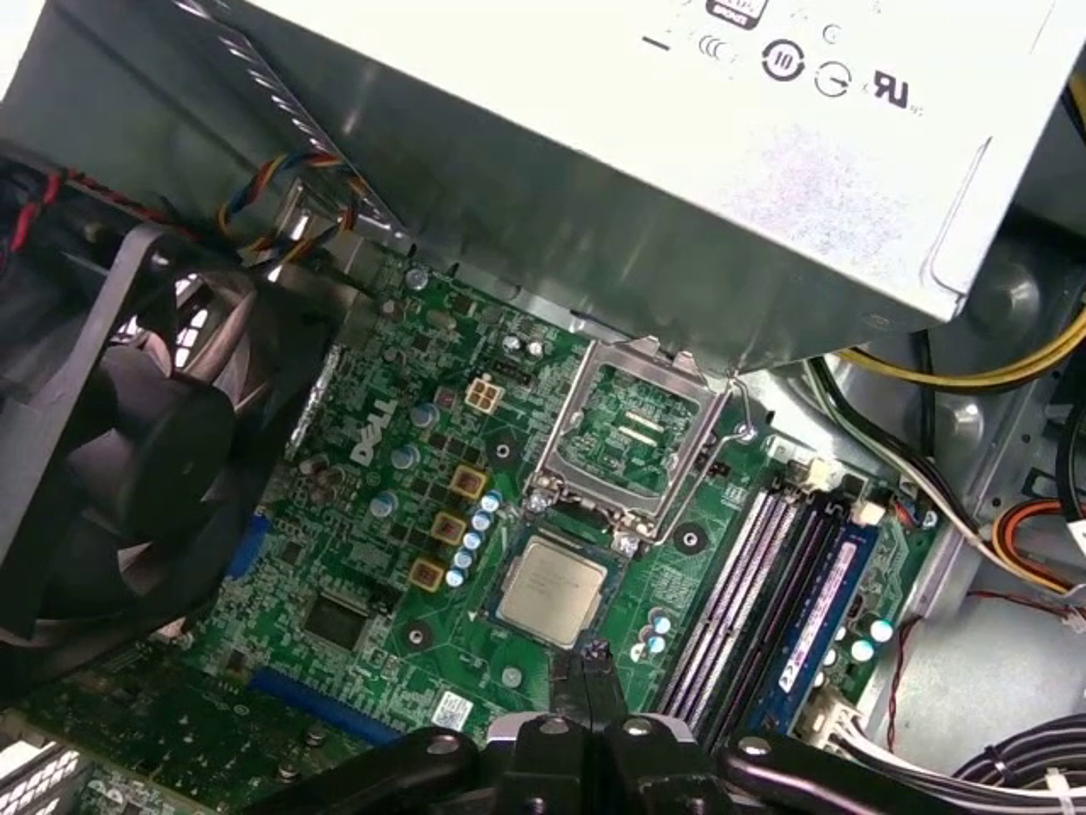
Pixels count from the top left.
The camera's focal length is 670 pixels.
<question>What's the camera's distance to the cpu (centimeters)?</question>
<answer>24.0 centimeters</answer>
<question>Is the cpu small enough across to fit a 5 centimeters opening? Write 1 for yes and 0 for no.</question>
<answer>1</answer>
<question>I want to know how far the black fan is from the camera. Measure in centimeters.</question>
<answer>13.5 centimeters</answer>
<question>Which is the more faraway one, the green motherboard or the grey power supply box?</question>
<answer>the green motherboard</answer>
